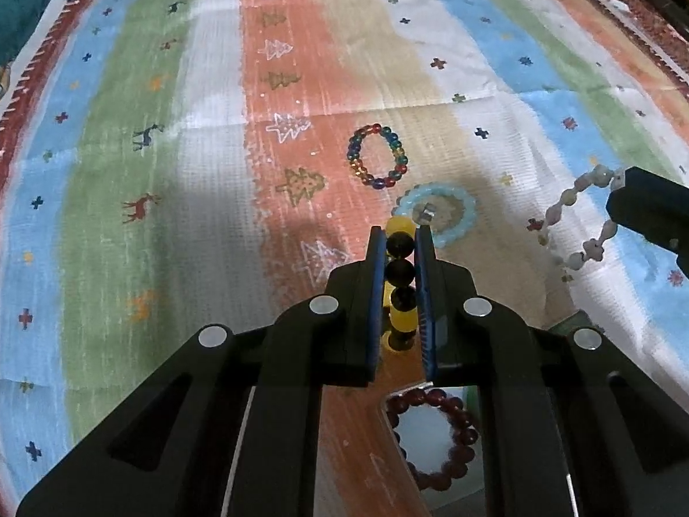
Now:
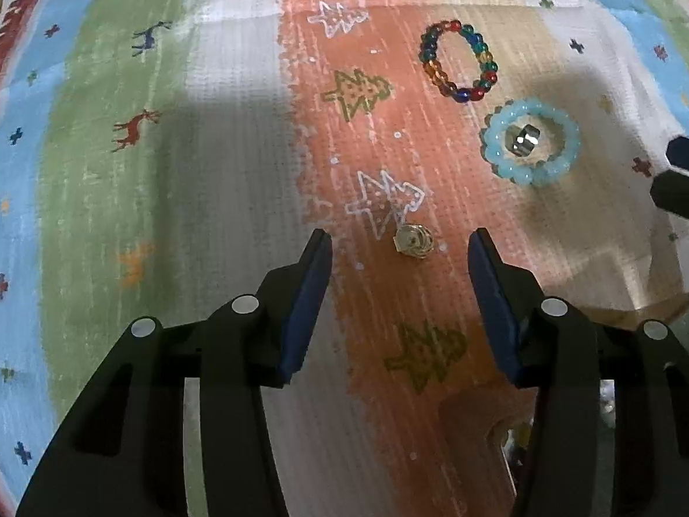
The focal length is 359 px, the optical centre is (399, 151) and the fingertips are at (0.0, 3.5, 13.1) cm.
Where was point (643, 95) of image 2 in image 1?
[543, 165]
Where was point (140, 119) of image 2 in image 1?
[145, 201]
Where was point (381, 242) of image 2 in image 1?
[317, 289]
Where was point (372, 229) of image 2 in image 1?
[310, 281]
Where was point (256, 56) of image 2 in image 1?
[228, 157]
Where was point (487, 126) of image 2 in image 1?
[398, 205]
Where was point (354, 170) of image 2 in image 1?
[298, 241]
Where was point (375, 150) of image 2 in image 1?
[313, 226]
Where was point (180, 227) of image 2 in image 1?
[176, 280]
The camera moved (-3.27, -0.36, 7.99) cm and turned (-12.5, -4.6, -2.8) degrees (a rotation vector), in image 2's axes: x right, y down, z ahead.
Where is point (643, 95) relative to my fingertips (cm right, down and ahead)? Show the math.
In image 1: (543, 165)
Lens distortion: too large to triangulate
Estimated depth ≈ 26.3 cm
Right of the camera ≈ 21.8 cm
Down from the camera ≈ -5.1 cm
Offset = (right, down, depth) - fingertips = (21.8, -5.1, 26.3) - (0.0, 3.5, 13.1) = (21.8, -8.6, 13.2) cm
Between the fingers? no
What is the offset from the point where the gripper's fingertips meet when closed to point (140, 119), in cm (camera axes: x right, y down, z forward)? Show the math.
In image 1: (145, 201)
Lens distortion: too large to triangulate
Estimated depth ≈ 17.9 cm
Right of the camera ≈ -16.0 cm
Down from the camera ≈ -2.0 cm
Offset = (right, down, depth) - fingertips = (-16.0, -2.0, 17.9) - (0.0, 3.5, 13.1) = (-16.0, -5.5, 4.8) cm
Between the fingers? no
